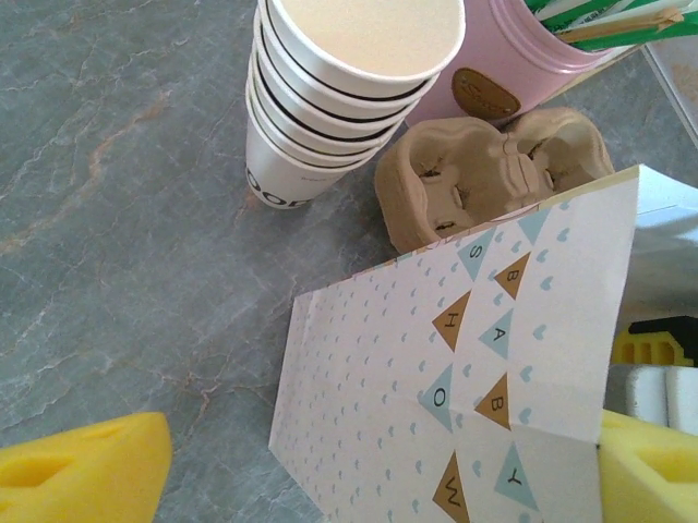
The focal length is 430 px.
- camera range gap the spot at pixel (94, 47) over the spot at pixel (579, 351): 0.249 meters.
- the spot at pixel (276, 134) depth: 0.224 meters.
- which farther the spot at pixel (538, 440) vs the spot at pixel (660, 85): The spot at pixel (660, 85).
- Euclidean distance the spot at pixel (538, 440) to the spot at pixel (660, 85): 0.665 meters.
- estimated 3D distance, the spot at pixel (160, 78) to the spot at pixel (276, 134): 0.176 meters.
